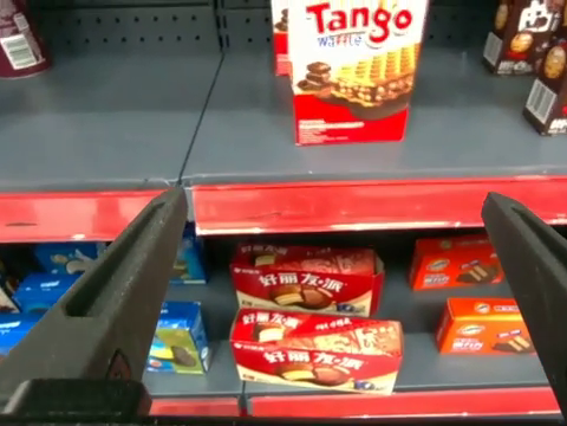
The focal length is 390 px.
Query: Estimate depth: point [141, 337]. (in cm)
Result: Roughly 9.0cm from the viewpoint.
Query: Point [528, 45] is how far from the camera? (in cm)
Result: Roughly 40.8cm.
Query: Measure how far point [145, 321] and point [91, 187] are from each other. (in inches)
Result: Best guess: 10.3in.
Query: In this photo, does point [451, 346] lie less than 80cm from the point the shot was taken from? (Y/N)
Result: Y
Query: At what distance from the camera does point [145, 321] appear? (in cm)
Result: Close to 9.4cm.
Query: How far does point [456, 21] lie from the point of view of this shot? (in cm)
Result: About 50.4cm.
